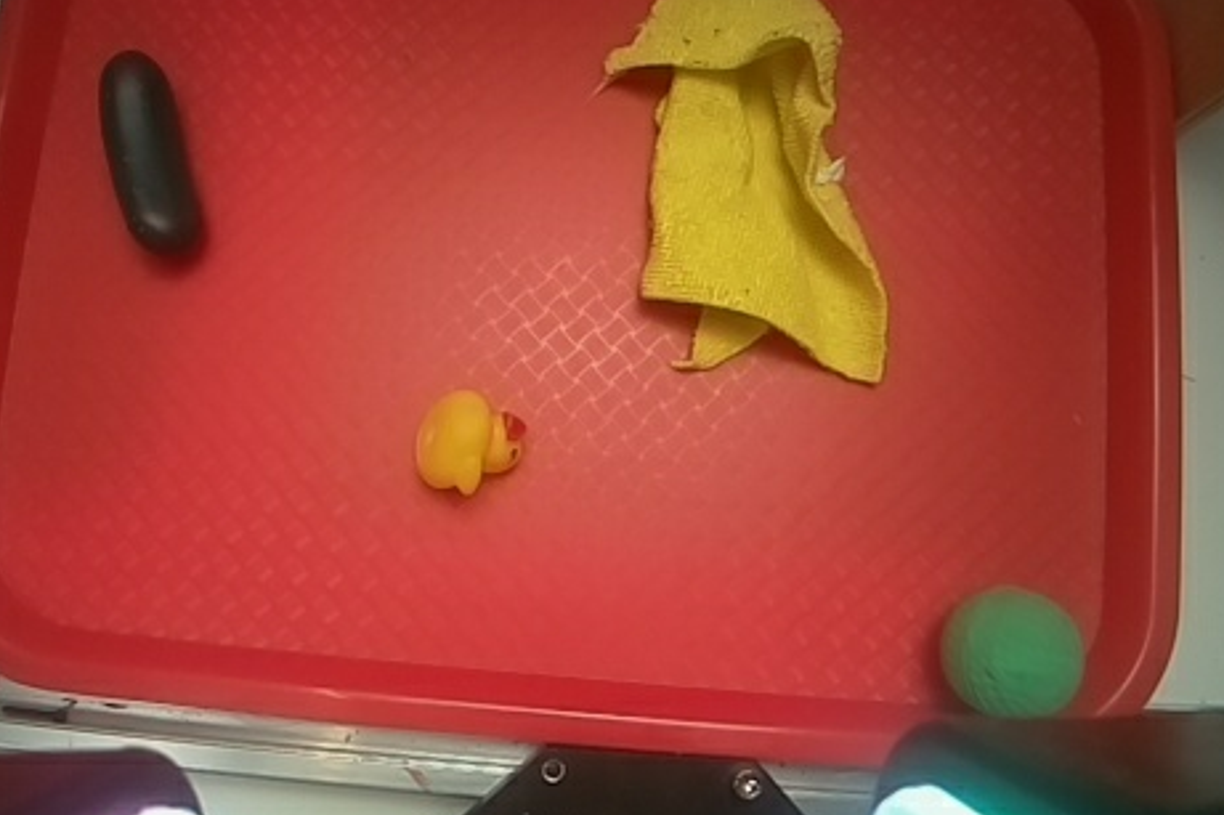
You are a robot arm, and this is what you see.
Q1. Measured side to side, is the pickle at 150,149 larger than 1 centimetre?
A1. Yes.

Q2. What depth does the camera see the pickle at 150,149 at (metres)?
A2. 0.30 metres.

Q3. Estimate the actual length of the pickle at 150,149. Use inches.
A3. 3 inches.

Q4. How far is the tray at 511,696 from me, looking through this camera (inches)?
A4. 11 inches.

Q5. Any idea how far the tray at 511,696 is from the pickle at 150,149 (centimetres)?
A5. 22 centimetres.

